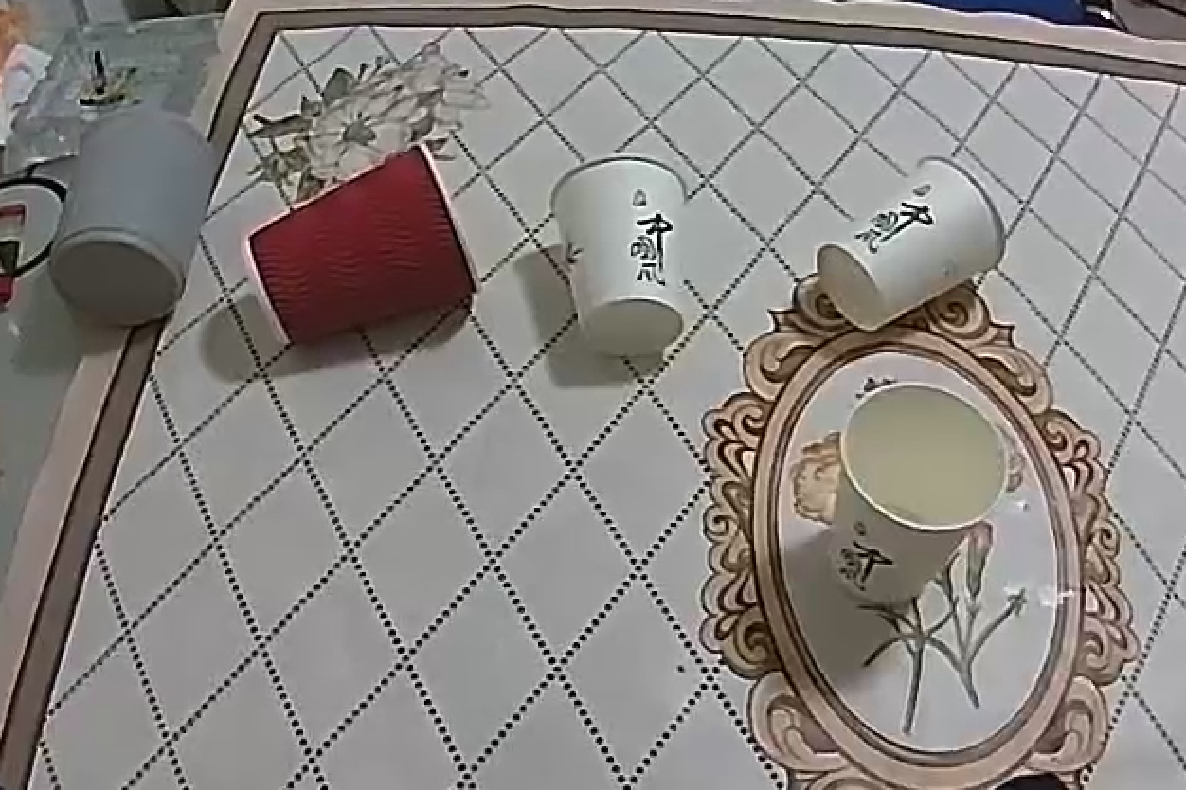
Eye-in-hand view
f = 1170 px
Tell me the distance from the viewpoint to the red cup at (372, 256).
591 mm

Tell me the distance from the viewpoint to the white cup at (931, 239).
582 mm

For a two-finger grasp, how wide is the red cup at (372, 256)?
106 mm

